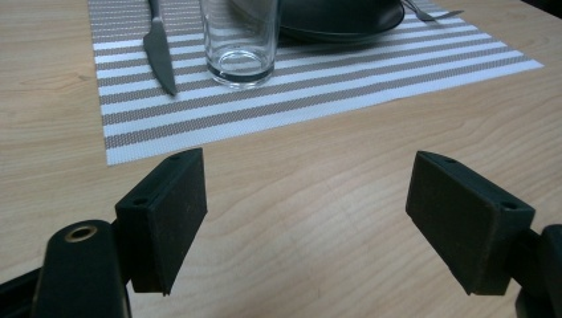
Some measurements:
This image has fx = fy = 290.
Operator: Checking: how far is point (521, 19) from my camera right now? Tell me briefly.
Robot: Point (521, 19) is at a depth of 426 millimetres.
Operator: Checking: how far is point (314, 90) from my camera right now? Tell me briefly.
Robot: Point (314, 90) is at a depth of 247 millimetres.
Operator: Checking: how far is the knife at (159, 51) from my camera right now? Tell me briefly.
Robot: The knife at (159, 51) is at a depth of 255 millimetres.
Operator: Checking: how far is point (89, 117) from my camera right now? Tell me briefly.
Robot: Point (89, 117) is at a depth of 199 millimetres.
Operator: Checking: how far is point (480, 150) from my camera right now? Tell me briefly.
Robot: Point (480, 150) is at a depth of 222 millimetres.
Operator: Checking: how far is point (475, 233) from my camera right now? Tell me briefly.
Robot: Point (475, 233) is at a depth of 73 millimetres.
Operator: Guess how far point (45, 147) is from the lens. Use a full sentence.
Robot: As far as I can tell, point (45, 147) is 178 millimetres from the camera.
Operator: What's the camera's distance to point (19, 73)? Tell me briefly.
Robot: The range from the camera to point (19, 73) is 220 millimetres.
